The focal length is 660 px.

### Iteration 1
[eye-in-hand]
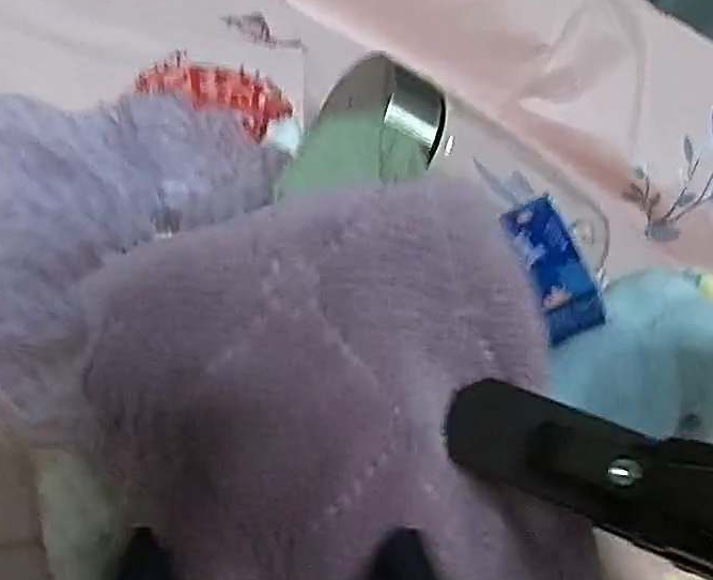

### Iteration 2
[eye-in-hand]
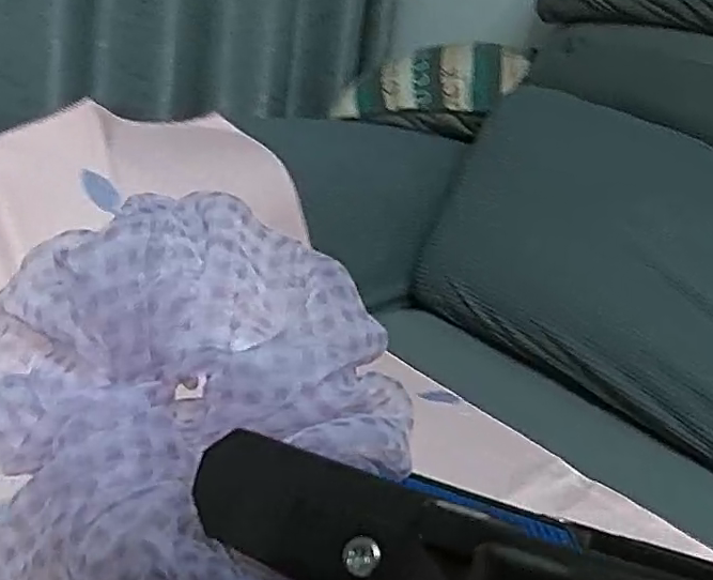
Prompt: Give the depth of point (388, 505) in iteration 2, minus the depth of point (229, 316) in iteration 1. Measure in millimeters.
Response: -36

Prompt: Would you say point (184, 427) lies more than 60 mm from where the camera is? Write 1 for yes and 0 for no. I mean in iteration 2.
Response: 1

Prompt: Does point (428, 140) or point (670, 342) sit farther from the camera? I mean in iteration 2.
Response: point (428, 140)

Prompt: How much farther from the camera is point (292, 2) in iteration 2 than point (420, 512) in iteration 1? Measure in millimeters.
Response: 1198

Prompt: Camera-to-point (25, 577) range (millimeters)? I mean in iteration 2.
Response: 105

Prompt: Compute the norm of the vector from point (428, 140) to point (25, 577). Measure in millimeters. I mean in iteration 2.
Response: 991

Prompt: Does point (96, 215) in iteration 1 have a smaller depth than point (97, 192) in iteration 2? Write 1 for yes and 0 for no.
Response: 1

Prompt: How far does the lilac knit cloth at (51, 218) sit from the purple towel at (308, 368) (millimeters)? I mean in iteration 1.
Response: 69

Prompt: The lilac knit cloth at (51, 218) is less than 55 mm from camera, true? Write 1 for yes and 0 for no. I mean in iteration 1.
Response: 0

